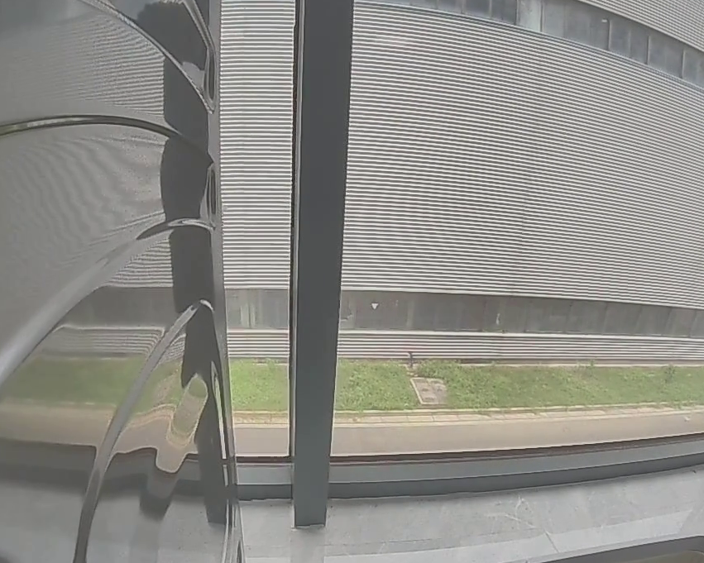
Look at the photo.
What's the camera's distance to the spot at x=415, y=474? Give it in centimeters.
88.1
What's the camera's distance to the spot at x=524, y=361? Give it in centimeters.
92.0
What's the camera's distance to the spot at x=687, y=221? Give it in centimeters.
89.0
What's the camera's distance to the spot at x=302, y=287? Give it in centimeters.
63.6
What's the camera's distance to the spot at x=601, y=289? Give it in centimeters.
90.1
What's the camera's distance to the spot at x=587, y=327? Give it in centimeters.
92.2
